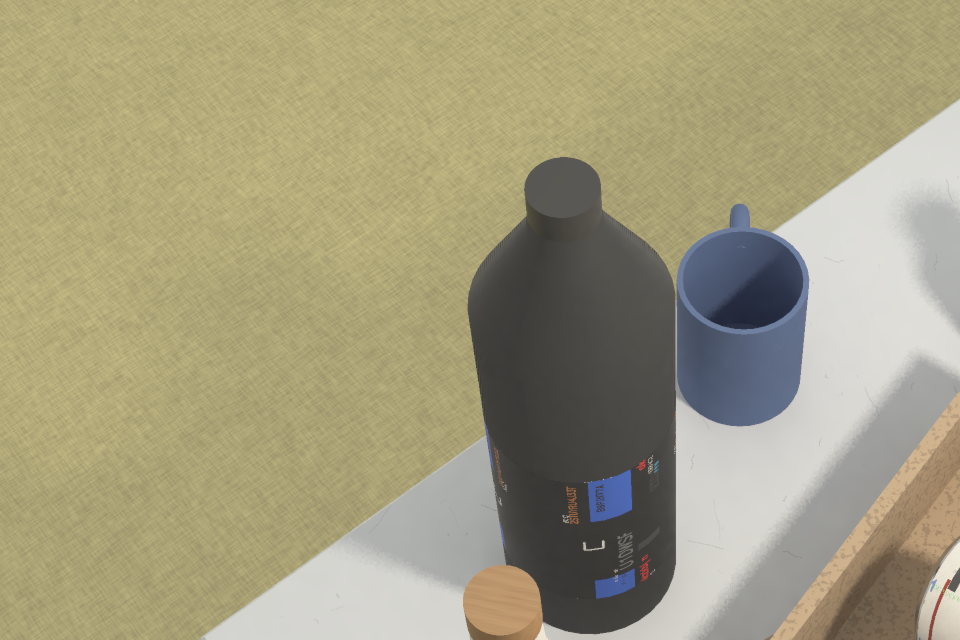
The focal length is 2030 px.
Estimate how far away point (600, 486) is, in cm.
89.9
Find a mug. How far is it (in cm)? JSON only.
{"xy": [741, 296], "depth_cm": 109.5}
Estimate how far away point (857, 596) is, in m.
1.005
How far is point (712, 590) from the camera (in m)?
1.031
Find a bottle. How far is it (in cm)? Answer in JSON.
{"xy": [580, 402], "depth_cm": 84.0}
